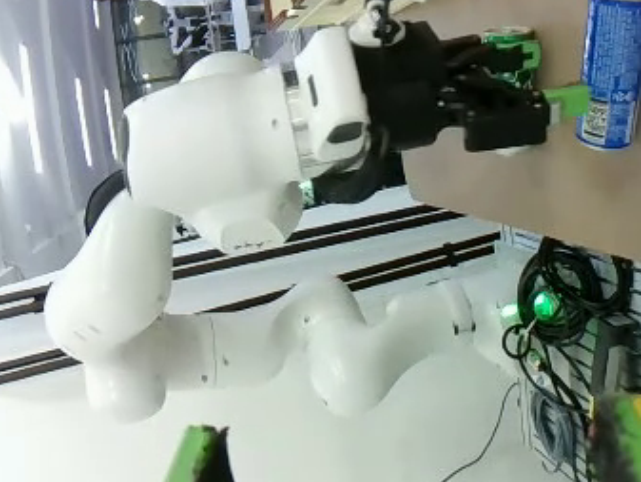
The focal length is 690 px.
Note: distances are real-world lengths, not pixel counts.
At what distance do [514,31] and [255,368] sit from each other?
0.57 metres

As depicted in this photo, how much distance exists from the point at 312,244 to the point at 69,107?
4.92 metres

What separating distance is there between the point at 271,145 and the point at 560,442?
0.84m

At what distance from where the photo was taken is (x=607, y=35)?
0.49 m

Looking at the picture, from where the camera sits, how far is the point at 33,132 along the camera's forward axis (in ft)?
16.35

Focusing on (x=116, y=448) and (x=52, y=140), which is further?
(x=52, y=140)

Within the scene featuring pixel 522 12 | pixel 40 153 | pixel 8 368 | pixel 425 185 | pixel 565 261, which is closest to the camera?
pixel 522 12

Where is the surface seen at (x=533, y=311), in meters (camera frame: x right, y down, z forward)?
(0.319, 0.107, 0.992)

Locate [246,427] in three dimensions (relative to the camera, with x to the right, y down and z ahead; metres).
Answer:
(-0.218, 0.523, 1.888)

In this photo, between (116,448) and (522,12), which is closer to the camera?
(522,12)

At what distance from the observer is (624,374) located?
84.0 centimetres

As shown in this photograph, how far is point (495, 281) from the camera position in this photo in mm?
1064

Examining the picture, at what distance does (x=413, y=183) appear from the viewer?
117.2 centimetres

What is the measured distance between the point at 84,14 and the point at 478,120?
6.71 m

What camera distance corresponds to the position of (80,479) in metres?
1.78

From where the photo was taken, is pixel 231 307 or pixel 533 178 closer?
pixel 533 178

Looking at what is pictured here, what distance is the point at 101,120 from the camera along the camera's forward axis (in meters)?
6.47

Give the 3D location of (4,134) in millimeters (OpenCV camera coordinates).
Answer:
(-2204, -719, 4380)

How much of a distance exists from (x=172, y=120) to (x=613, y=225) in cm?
41.6

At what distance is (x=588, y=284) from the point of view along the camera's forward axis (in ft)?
2.97

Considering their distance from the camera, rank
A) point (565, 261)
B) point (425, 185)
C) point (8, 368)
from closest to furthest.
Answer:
point (565, 261) → point (425, 185) → point (8, 368)

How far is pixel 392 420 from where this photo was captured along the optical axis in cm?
199.2

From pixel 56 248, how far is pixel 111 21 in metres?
2.48
